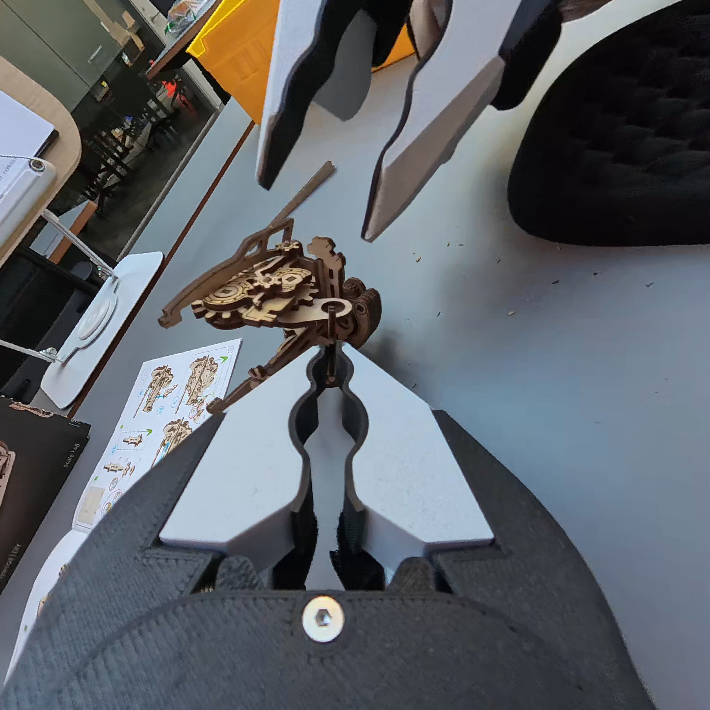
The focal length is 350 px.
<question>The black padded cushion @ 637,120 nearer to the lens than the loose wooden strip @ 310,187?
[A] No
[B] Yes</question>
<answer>B</answer>
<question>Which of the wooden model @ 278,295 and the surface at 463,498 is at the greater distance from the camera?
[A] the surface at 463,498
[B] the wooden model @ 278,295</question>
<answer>B</answer>
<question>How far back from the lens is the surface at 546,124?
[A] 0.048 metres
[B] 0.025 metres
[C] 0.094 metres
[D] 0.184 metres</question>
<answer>D</answer>
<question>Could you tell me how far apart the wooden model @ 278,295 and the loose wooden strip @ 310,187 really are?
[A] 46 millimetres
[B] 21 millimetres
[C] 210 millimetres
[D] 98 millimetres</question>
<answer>C</answer>
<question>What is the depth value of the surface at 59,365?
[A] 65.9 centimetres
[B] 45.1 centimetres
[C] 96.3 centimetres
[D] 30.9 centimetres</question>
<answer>B</answer>
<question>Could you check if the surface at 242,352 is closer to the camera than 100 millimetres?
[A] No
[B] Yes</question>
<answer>A</answer>
